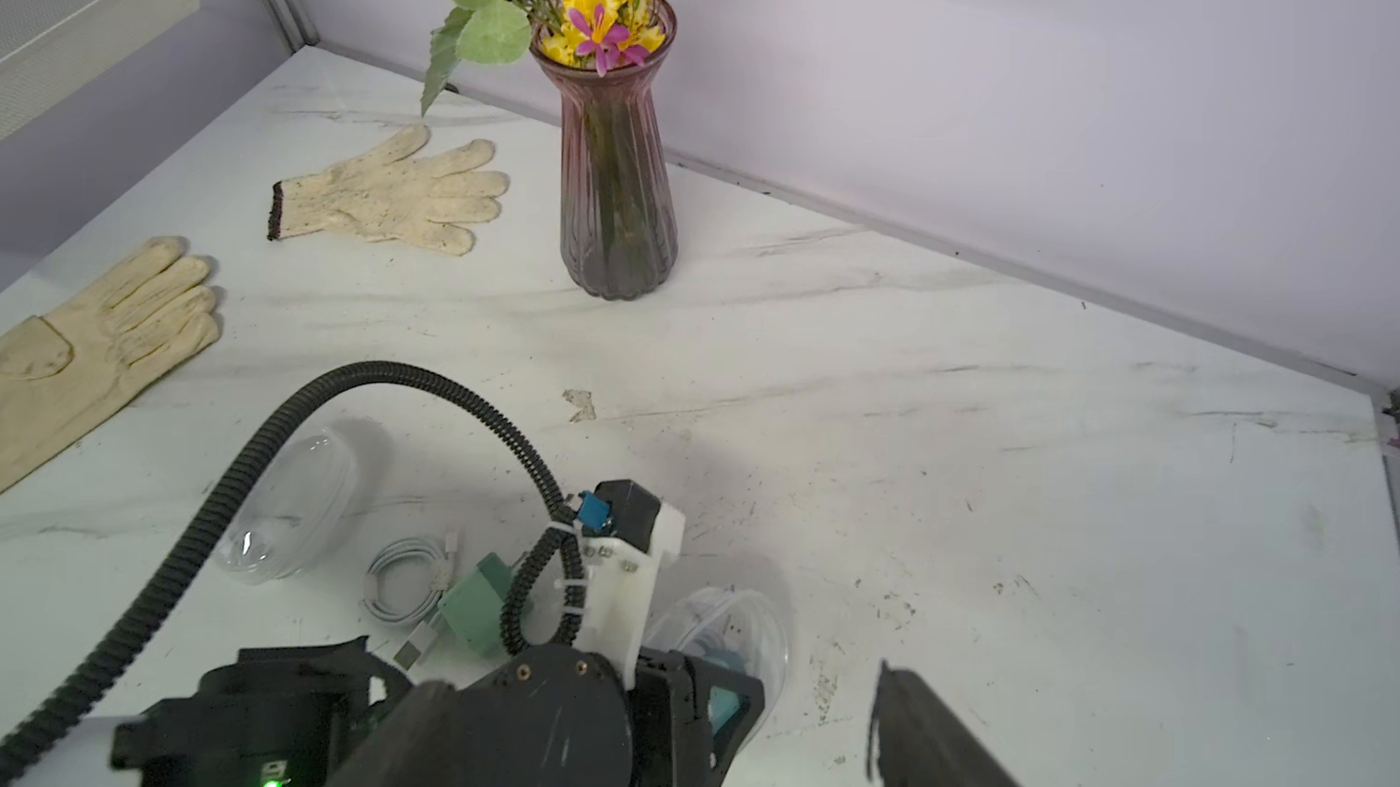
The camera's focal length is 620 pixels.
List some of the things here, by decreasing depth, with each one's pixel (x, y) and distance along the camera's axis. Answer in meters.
- beige work glove: [382, 193], 0.612 m
- purple glass vase: [618, 230], 0.497 m
- clear plastic container: [296, 509], 0.451 m
- coiled white cable: [440, 557], 0.430 m
- green block: [470, 609], 0.393 m

